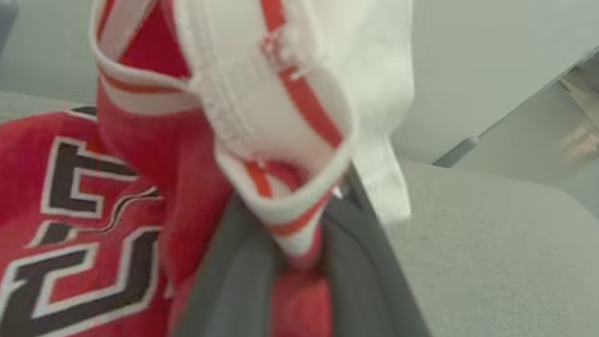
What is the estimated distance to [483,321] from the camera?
0.351 m

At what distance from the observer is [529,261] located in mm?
459

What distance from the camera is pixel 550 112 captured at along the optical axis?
267.3 centimetres

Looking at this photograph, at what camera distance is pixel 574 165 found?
90.96 inches

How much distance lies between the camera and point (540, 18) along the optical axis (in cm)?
74.3

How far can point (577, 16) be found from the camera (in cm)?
77.4

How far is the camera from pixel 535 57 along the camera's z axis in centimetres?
82.8

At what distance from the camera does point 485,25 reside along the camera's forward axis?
71.4cm

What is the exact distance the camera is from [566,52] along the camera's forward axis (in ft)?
2.777
